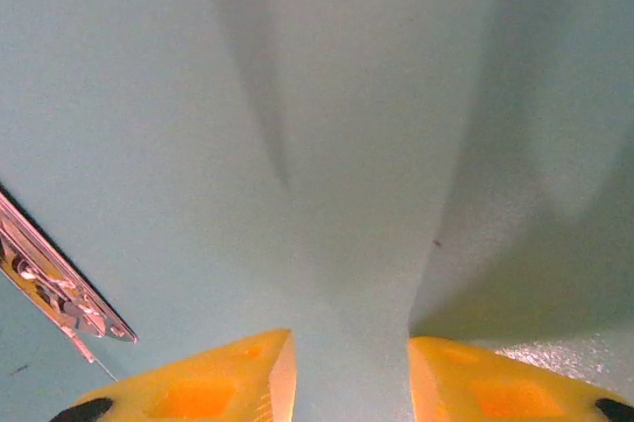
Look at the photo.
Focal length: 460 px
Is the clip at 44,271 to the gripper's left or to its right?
left
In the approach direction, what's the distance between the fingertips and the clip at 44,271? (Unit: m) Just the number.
0.062
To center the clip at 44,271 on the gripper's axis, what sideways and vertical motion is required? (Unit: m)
left 0.110 and down 0.026
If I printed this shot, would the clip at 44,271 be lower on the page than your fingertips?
no
